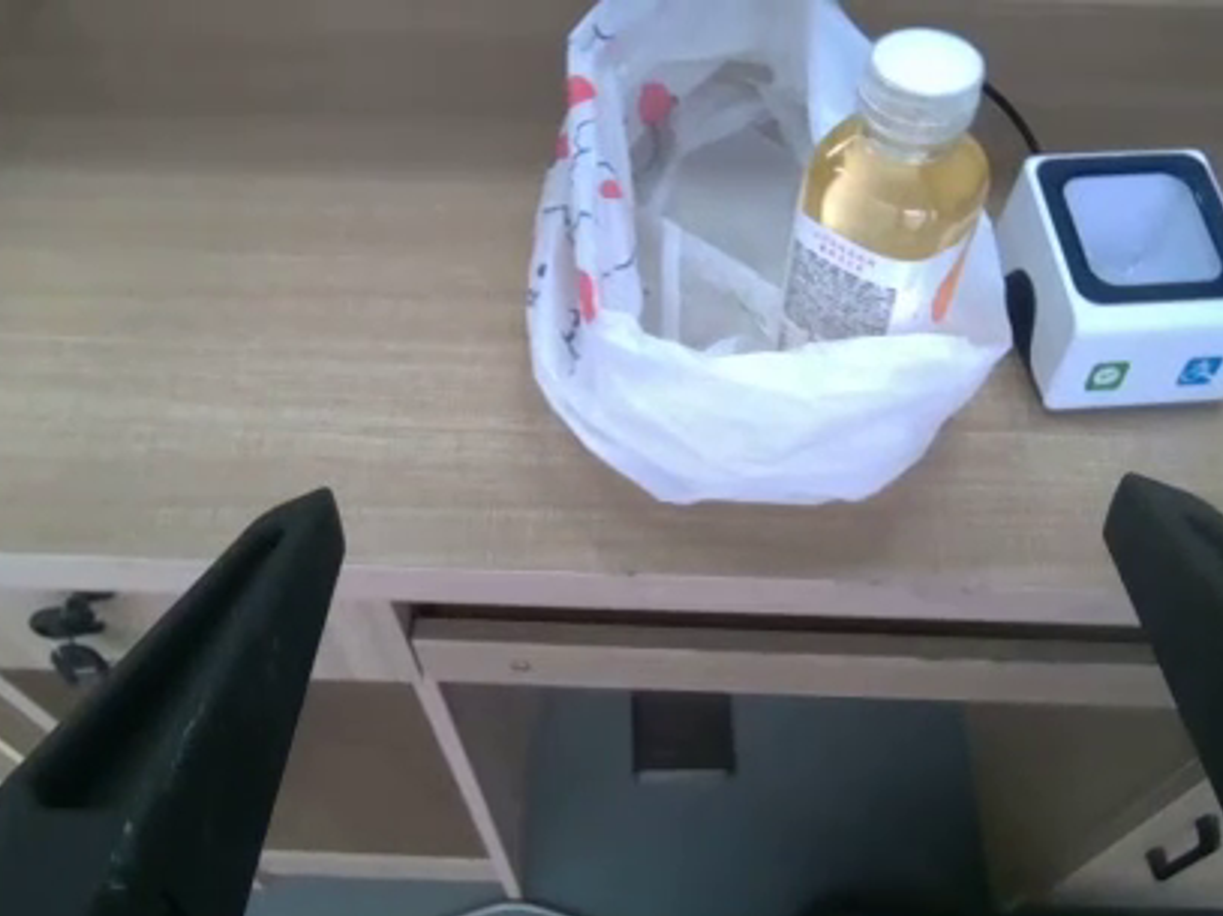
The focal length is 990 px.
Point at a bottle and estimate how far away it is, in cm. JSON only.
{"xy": [887, 166], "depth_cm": 33.5}
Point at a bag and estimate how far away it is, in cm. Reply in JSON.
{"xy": [716, 301], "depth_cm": 50.1}
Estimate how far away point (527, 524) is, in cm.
42.9
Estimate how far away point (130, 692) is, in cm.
9.3
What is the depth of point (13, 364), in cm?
47.4
